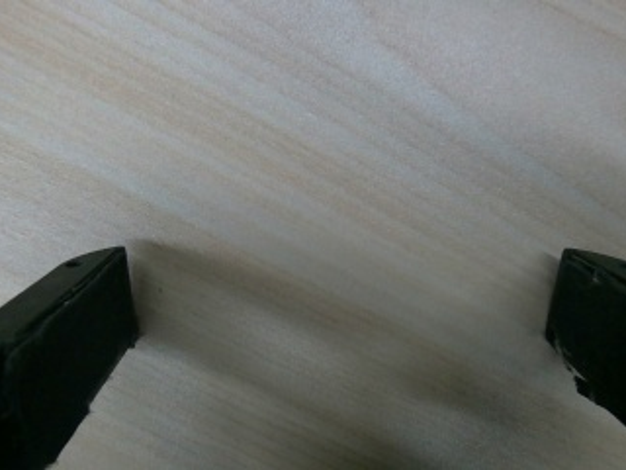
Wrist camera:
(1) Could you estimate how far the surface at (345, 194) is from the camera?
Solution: 3.7 in
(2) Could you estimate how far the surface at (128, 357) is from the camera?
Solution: 3.8 in
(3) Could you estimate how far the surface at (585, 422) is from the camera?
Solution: 4.0 in
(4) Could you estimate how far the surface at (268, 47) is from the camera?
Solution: 3.6 in
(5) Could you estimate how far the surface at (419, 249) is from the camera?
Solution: 3.8 in
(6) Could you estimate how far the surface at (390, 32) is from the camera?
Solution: 3.6 in
